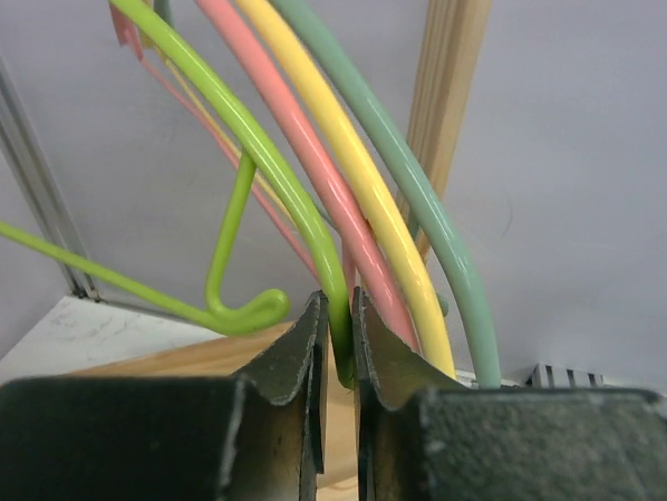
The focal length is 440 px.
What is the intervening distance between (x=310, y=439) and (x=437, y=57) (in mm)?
269

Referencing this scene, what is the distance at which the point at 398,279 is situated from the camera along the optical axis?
5.58 inches

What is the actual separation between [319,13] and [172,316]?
1.581ft

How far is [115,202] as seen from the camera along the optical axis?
2.009ft

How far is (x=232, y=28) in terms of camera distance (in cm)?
12.8

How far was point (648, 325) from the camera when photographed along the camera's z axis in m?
0.54

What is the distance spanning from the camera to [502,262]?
52.6cm

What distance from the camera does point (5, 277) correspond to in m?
0.60

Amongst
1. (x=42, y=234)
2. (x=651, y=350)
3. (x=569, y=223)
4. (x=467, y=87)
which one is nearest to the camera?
(x=467, y=87)

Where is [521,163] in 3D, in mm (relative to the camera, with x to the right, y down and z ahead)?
(194, -90, 444)

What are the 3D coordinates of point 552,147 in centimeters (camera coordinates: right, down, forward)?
(21.8, -10.2, 42.6)

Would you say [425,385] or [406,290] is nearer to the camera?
[425,385]

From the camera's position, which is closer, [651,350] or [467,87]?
[467,87]

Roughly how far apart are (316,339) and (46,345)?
66.7cm

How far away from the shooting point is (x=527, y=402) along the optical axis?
0.108 feet

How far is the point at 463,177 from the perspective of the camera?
1.538ft

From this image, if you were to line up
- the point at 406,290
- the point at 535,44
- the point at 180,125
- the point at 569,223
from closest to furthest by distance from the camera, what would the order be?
the point at 406,290 < the point at 535,44 < the point at 569,223 < the point at 180,125

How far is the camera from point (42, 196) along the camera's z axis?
60.9 centimetres

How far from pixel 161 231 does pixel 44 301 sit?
222 mm

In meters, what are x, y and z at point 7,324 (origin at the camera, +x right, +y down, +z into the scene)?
(-0.451, 0.102, 0.613)

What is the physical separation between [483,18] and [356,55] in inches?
7.10

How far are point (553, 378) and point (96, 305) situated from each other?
0.69 m

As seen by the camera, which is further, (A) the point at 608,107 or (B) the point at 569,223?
(B) the point at 569,223
